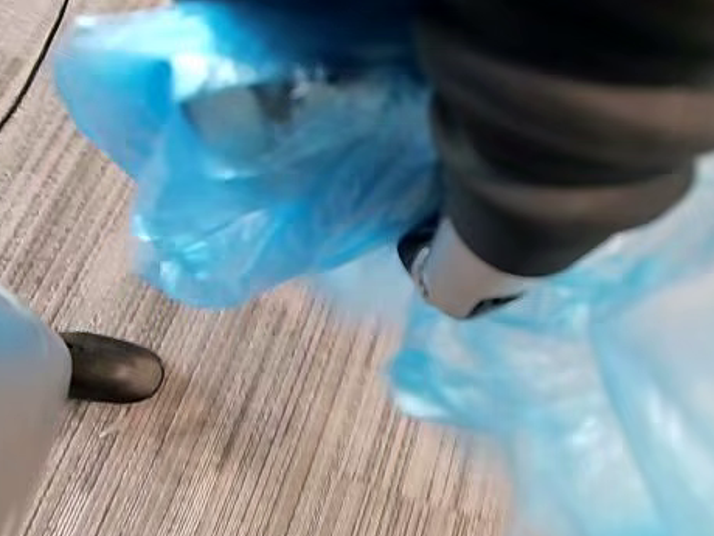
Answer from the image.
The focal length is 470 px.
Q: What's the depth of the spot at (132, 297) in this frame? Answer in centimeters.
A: approx. 56.4 centimeters
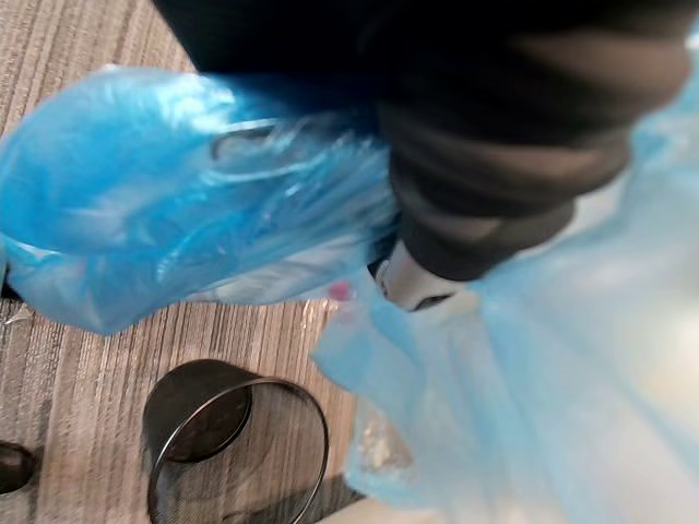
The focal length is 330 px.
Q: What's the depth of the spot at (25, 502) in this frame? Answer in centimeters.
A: approx. 45.1 centimeters
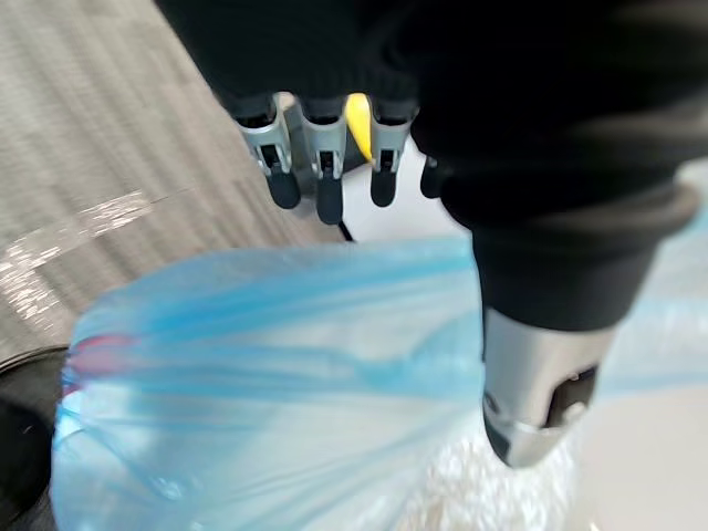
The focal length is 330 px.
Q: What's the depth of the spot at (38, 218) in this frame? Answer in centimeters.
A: approx. 60.6 centimeters
